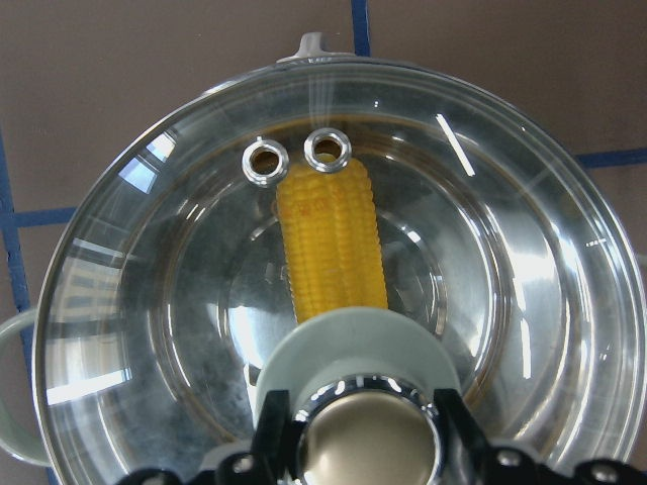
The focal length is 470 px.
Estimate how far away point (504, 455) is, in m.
0.110
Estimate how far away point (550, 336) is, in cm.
22.0
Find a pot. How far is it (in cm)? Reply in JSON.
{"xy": [165, 307], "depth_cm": 22.8}
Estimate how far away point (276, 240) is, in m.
0.262
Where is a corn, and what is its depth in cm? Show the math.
Location: (327, 209)
Edges: (284, 245), (377, 229)
Span in pixels = √((377 − 284)² + (245 − 229)²) = 94 px
Real span ≈ 4.6 cm
Distance from the camera = focal length × real span ÷ span in pixels = 470 × 4.6 ÷ 94 = 23.0 cm
